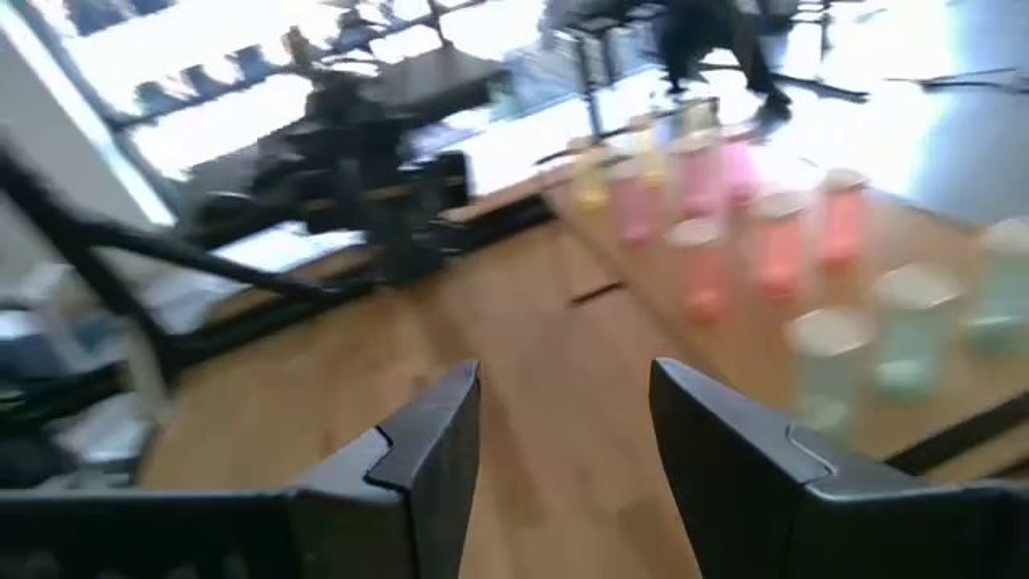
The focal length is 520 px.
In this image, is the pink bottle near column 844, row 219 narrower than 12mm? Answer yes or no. no
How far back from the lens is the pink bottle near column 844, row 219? 12.1in
